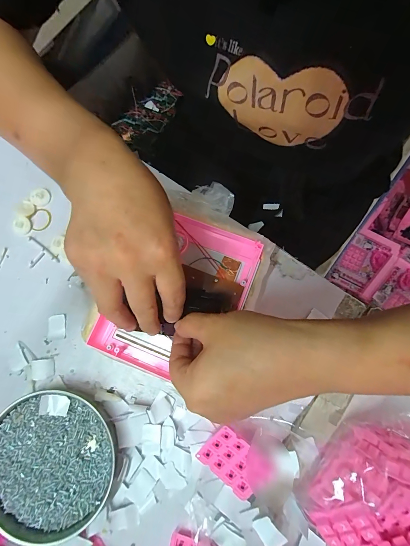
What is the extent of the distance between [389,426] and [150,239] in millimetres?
254

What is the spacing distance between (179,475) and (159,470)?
2.2 centimetres

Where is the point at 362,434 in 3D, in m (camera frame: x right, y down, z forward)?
(0.144, 0.147, 0.246)

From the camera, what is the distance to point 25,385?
0.306 m

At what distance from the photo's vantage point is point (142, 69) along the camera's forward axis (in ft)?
2.656

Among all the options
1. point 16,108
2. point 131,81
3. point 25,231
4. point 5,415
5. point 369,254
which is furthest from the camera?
point 131,81

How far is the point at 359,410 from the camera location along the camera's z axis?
264mm

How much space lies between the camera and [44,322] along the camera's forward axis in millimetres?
319

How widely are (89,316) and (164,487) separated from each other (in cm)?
19.4

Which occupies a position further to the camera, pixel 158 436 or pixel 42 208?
pixel 42 208

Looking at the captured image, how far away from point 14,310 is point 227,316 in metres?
0.279

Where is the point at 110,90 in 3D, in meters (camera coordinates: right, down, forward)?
(-0.274, -0.528, 0.783)

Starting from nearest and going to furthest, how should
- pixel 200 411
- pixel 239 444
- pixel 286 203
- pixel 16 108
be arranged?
pixel 200 411
pixel 16 108
pixel 239 444
pixel 286 203

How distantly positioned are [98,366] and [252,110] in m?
0.307

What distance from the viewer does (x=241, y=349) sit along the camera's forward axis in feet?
0.554

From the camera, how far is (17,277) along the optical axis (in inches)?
13.04

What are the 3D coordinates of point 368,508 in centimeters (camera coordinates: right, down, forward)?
(13.6, 19.7, 22.6)

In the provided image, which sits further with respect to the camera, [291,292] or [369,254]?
[369,254]

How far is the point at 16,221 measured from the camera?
33.5 cm

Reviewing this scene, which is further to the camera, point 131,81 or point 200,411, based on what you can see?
point 131,81

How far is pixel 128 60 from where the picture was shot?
785 millimetres

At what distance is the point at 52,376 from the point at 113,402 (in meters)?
0.079

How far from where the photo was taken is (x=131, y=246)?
17.8 centimetres
